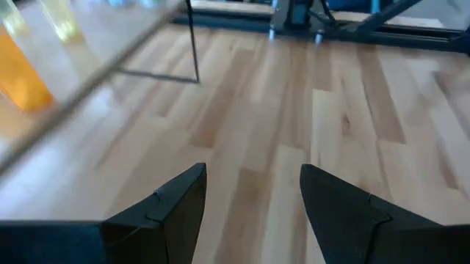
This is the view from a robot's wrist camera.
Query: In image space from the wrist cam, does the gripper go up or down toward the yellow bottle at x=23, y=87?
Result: That's a move up.
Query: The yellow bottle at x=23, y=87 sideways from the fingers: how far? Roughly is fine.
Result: That's 15 centimetres to the left.
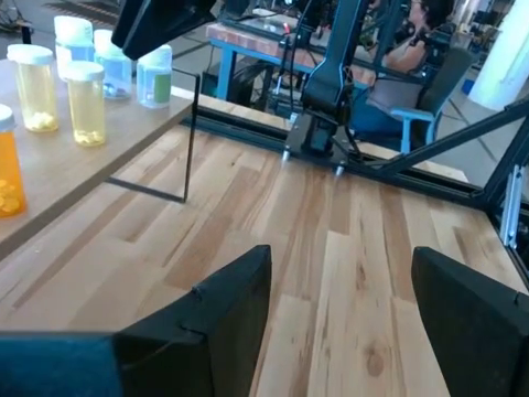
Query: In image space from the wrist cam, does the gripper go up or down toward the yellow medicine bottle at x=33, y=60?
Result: That's a move up.
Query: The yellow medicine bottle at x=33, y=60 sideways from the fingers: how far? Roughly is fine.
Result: That's 22 centimetres to the left.
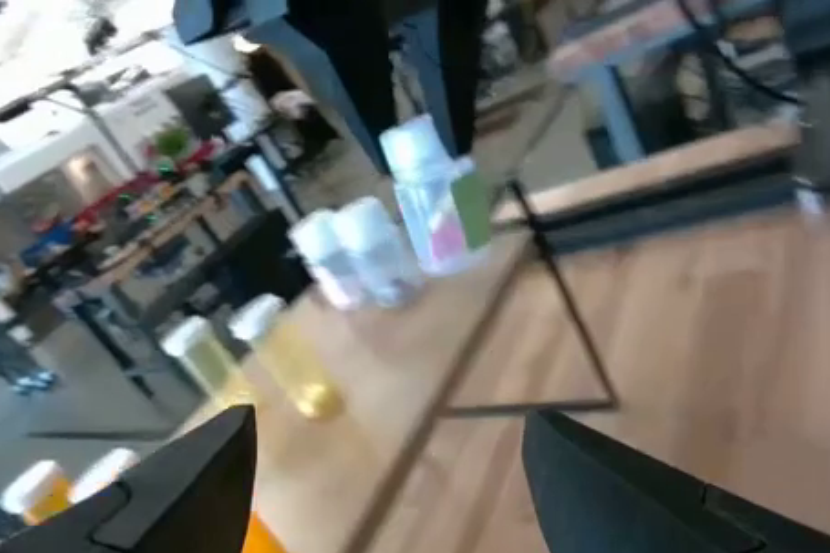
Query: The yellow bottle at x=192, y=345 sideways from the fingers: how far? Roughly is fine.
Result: That's 10 centimetres to the left.
